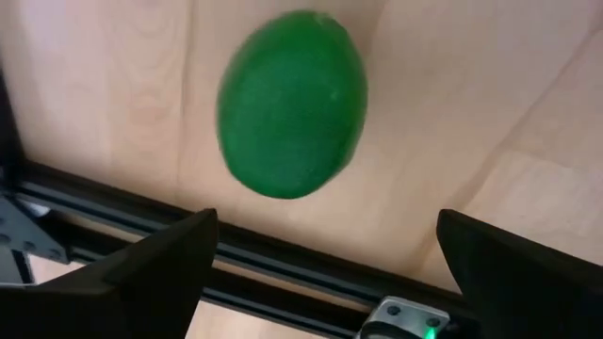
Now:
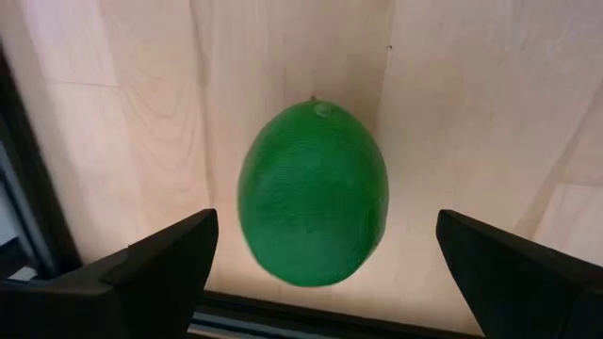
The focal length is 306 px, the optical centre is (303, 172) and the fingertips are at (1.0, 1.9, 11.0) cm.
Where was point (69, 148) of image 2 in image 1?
[25, 21]
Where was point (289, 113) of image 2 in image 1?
[289, 17]
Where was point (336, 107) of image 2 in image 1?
[335, 20]
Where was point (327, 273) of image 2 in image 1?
[292, 184]
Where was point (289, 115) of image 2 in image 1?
[289, 19]
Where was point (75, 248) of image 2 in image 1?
[21, 144]
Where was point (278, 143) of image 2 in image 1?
[272, 43]
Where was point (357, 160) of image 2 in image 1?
[346, 76]
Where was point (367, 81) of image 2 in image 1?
[367, 9]
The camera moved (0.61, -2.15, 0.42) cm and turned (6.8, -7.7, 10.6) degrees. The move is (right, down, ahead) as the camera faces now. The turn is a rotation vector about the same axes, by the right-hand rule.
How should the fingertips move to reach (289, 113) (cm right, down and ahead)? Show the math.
Match in image 1: (289, 17)
Lens distortion: small
With the camera's turn undone = (289, 17) rotated by (-6.8, 7.7, -10.6) degrees = (306, 62)
Disparity in y = 62 - 113 = -51 px
Pixels from centre = 62 - 172 = -110 px
Depth = (focal length * move down - pixels from centre * move ahead) / disparity = (306 * (-2.15) - (-110) * 0.42) / (-51) = (-657.9 - (-46.2)) / (-51) = -611.7 / (-51) = 12.0 cm
Right of the camera = (x - centre x) * depth / focal length = (289 - 303) * 12.0 / 306 = -0.5 cm
Down from the camera = (y - centre y) * depth / focal length = (113 - 172) * 12.0 / 306 = -2.3 cm
Offset = (right, down, depth) - fingertips = (-0.5, -2.3, 12.0) - (1.0, 1.9, 11.0) = (-1.5, -4.2, 1.0) cm
Between the fingers? no
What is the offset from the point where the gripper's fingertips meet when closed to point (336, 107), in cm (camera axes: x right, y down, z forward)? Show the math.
Match in image 1: (335, 20)
Lens distortion: small
With the camera's turn undone = (335, 20) rotated by (-6.8, 7.7, -10.6) degrees = (350, 54)
Disparity in y = 54 - 107 = -53 px
Pixels from centre = 54 - 172 = -118 px
Depth = (focal length * move down - pixels from centre * move ahead) / disparity = (306 * (-2.15) - (-118) * 0.42) / (-53) = (-657.9 - (-49.56)) / (-53) = -608.34 / (-53) = 11.5 cm
Right of the camera = (x - centre x) * depth / focal length = (336 - 303) * 11.5 / 306 = 1.2 cm
Down from the camera = (y - centre y) * depth / focal length = (107 - 172) * 11.5 / 306 = -2.4 cm
Offset = (right, down, depth) - fingertips = (1.2, -2.4, 11.5) - (1.0, 1.9, 11.0) = (0.2, -4.3, 0.5) cm
Between the fingers? no
